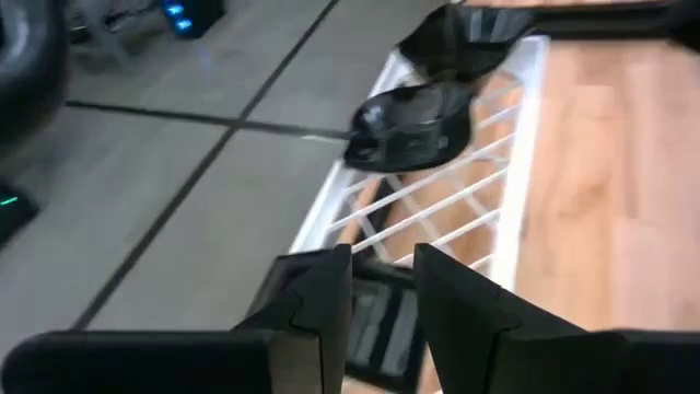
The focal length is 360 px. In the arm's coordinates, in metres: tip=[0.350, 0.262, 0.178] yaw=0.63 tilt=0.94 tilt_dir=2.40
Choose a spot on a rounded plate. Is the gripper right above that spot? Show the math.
Rounded plate: pixel (410, 126)
Spot straight below the gripper: (416, 328)
Offset right in the image ~ 0.008 m
Offset up in the image ~ 0.144 m
Image right, in the arm's axes = (cos(yaw), sin(yaw)) = (cos(0.63), sin(0.63)) = (0.808, 0.589)
Image up, in the arm's axes = (-sin(yaw), cos(yaw)) = (-0.589, 0.808)
Move = offset right * image right + offset up * image up = 0.008 * (0.808, 0.589) + 0.144 * (-0.589, 0.808) = (-0.078, 0.121) m
Goal = tip + move = (0.350, 0.262) + (-0.078, 0.121) = (0.272, 0.383) m
Length of the move = sqrt((-0.078)**2 + 0.121**2) = 0.144 m
Lined up (within 0.02 m)? 0.144 >= 0.02, so no
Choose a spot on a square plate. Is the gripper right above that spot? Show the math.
Square plate: pixel (377, 329)
Spot straight below the gripper: (416, 328)
Offset right in the image ~ -0.021 m
Offset up in the image ~ 0.000 m
Image right, in the arm's axes = (cos(yaw), sin(yaw)) = (cos(0.63), sin(0.63)) = (0.808, 0.589)
Image up, in the arm's axes = (-sin(yaw), cos(yaw)) = (-0.589, 0.808)
Move = offset right * image right + offset up * image up = -0.021 * (0.808, 0.589) + 0.000 * (-0.589, 0.808) = (-0.017, -0.012) m
Goal = tip + move = (0.350, 0.262) + (-0.017, -0.012) = (0.333, 0.250) m
Length of the move = sqrt((-0.017)**2 + (-0.012)**2) = 0.021 m
Lined up (within 0.02 m)? 0.021 >= 0.02, so no
